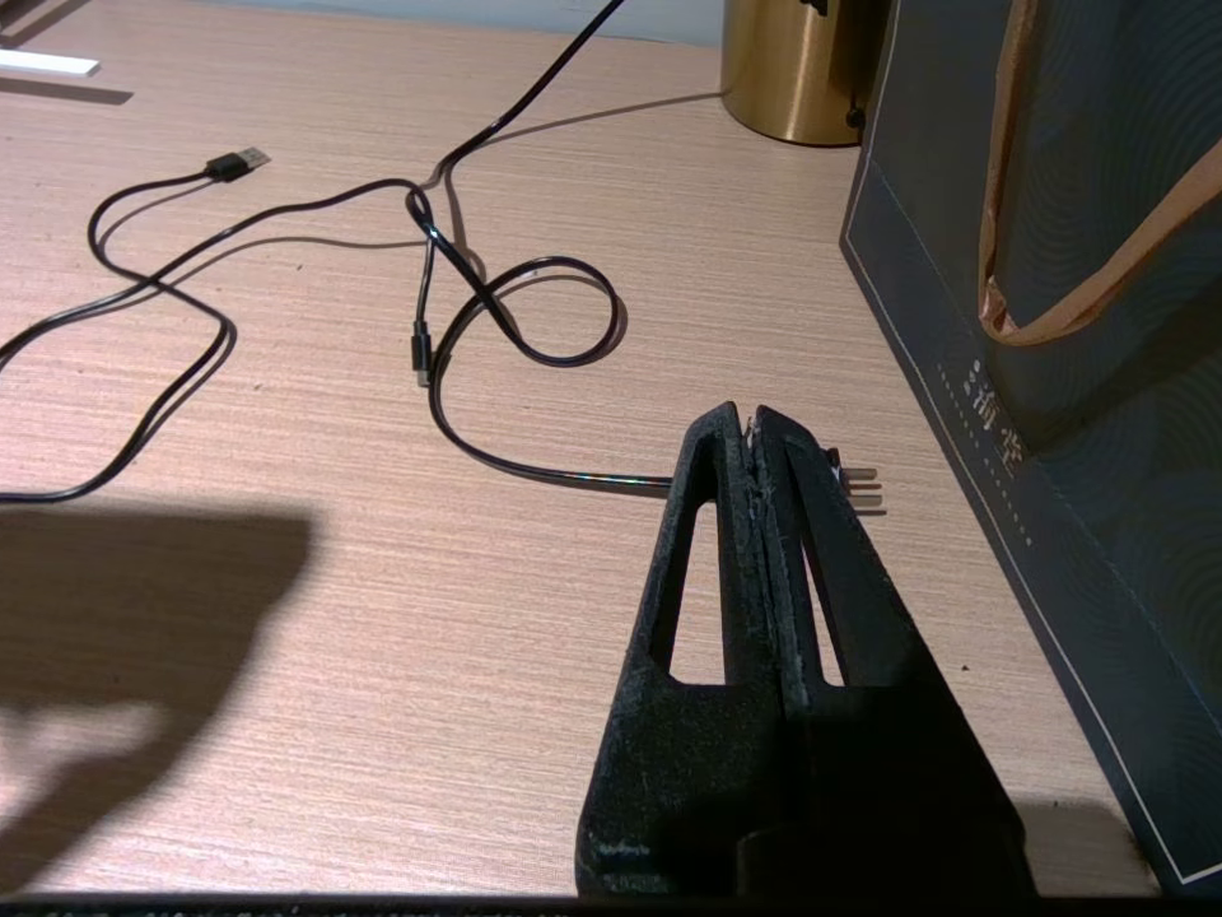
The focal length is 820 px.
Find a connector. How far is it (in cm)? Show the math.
Pixel: (231, 167)
Edge pixels: (207, 175), (266, 154)
Apparent span = √((266 - 207)² + (175 - 154)²) = 63 px
True span ≈ 3.5 cm
Depth = focal length · true span / apparent span = 820 · 3.5 / 63 = 45.6 cm
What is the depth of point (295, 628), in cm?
30.4
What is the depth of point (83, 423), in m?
0.359
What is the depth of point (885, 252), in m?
0.398
